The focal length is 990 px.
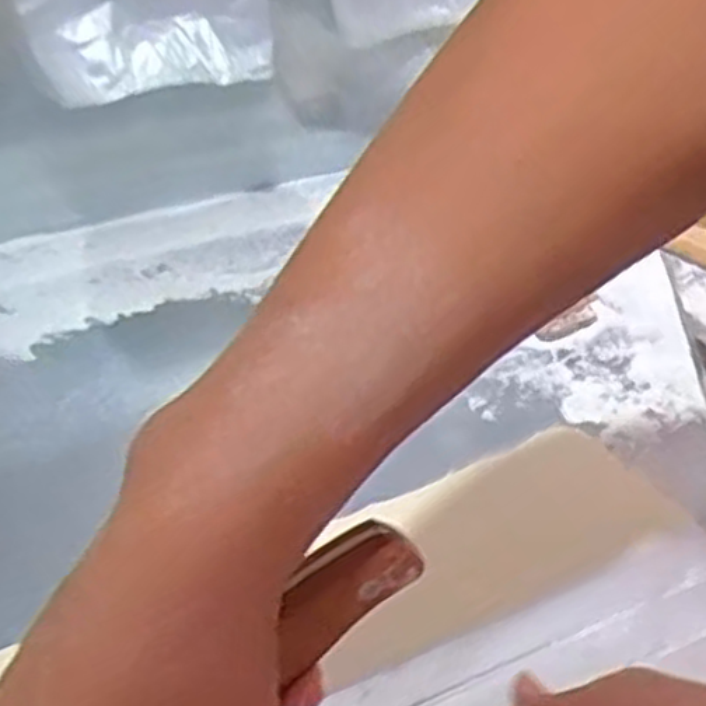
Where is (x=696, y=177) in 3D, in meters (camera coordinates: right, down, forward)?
(0.098, -0.050, 0.270)

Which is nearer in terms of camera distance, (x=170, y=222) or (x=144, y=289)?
(x=144, y=289)

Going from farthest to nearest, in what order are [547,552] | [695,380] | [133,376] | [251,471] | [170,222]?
[170,222] → [133,376] → [695,380] → [547,552] → [251,471]

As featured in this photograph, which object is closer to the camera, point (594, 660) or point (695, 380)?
point (594, 660)

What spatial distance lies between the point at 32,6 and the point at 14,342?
0.886ft

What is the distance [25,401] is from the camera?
760 millimetres

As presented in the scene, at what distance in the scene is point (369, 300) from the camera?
24.4 cm

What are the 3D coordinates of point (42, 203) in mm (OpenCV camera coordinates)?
(-300, -146, 1029)

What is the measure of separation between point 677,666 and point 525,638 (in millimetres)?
75

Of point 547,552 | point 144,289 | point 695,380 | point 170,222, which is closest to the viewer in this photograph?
point 547,552

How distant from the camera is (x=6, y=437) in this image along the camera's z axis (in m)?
0.724

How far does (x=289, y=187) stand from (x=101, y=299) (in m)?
0.303

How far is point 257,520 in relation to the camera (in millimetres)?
240

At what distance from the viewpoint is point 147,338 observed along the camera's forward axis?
33.10 inches

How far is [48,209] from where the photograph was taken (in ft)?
3.359

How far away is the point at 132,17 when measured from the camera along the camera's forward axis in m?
0.891

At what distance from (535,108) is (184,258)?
728 millimetres

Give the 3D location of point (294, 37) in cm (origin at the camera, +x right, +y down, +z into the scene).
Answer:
(-6.0, -34.4, 110.2)

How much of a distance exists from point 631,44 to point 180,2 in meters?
0.714

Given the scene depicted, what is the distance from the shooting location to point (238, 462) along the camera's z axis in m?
0.239

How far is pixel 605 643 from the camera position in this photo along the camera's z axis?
47.6 centimetres

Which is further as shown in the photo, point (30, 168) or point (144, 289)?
point (30, 168)

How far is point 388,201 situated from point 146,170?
2.840 ft
